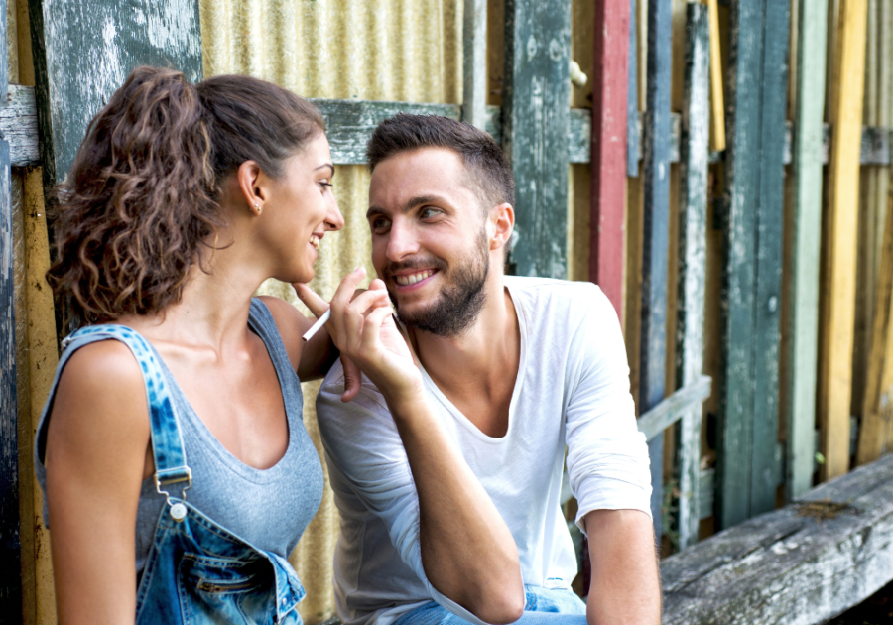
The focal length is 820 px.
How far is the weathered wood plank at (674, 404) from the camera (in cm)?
356.1
